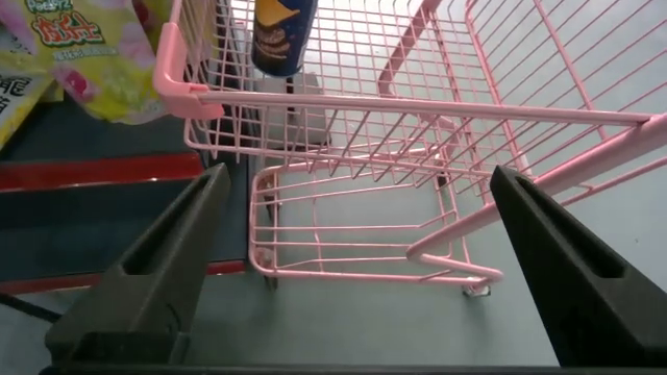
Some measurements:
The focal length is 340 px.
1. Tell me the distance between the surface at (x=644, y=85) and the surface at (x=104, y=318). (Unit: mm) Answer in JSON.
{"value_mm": 1967}
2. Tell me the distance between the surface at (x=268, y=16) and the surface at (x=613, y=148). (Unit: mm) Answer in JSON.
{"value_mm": 344}
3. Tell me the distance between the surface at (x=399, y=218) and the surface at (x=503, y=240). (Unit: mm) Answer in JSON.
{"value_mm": 329}
